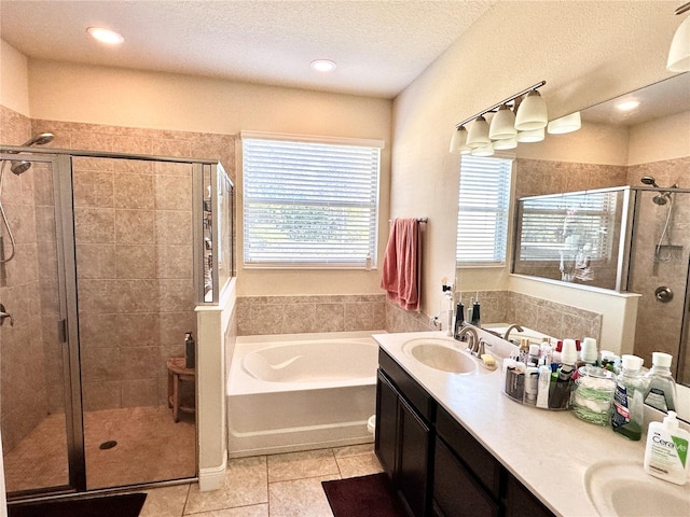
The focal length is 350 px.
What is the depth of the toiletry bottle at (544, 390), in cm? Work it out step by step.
Opposite edges: (545, 365), (541, 408)
Actual size ≈ 15.8 cm
Apparent size = sqrt((545 - 541)^2 + (408 - 365)^2) = 43 px
Depth = focal length * actual size / apparent size = 350 * 15.8 / 43 = 128.6 cm
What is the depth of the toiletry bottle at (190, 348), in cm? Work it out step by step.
Opposite edges: (190, 331), (189, 368)
Actual size ≈ 23.1 cm
Apparent size = sqrt((190 - 189)^2 + (368 - 331)^2) = 37 px
Depth = focal length * actual size / apparent size = 350 * 23.1 / 37 = 218.5 cm
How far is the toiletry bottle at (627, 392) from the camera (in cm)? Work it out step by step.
Opposite edges: (634, 355), (625, 437)
Actual size ≈ 26.5 cm
Apparent size = sqrt((634 - 625)^2 + (437 - 355)^2) = 82 px
Depth = focal length * actual size / apparent size = 350 * 26.5 / 82 = 113.1 cm
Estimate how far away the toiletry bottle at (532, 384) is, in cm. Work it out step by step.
Opposite edges: (532, 366), (530, 404)
Actual size ≈ 14.4 cm
Apparent size = sqrt((532 - 530)^2 + (404 - 366)^2) = 38 px
Depth = focal length * actual size / apparent size = 350 * 14.4 / 38 = 132.6 cm
